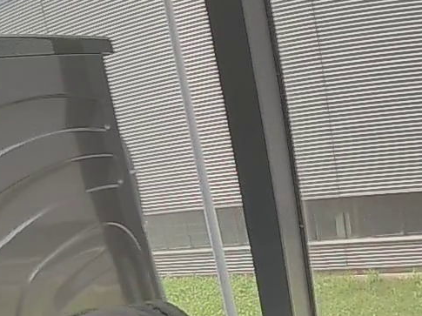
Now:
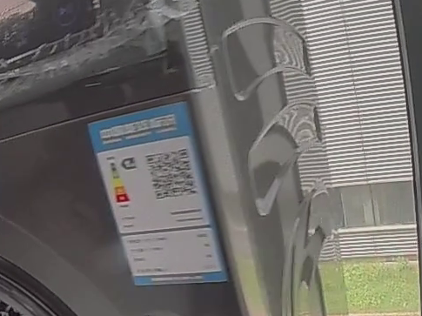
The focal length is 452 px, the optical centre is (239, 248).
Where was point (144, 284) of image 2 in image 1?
out of view
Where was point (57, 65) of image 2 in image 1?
out of view
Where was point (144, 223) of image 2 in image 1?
out of view
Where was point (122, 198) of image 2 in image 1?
out of view
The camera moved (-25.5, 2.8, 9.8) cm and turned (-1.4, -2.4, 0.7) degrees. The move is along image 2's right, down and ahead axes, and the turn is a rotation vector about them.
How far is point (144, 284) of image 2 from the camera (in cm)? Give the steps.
Match in image 1: out of view, so can't triangulate
Depth: about 30.1 cm
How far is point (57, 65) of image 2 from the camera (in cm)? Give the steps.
Match in image 1: out of view, so can't triangulate
Depth: about 24.2 cm
